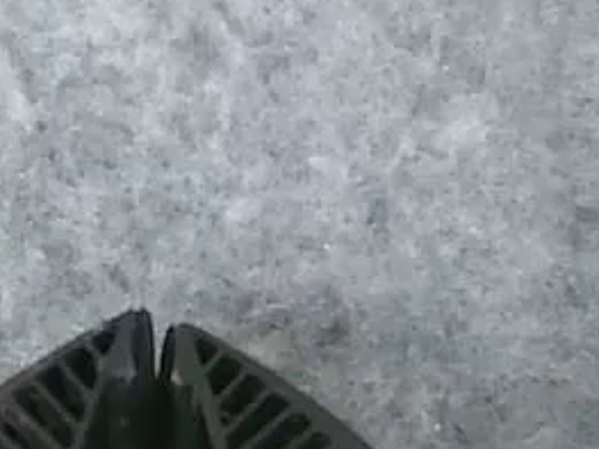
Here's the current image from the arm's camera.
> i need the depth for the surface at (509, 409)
13.8 cm
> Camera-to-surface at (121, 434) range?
11.6 cm
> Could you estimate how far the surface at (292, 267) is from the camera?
13.8 cm
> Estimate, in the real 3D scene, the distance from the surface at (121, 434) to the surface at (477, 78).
6.7 cm
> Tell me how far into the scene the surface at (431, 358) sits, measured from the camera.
13.8 cm
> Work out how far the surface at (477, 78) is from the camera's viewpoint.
14.0 cm
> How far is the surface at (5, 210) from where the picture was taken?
13.6 cm
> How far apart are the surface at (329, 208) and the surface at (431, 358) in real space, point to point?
2.4 cm
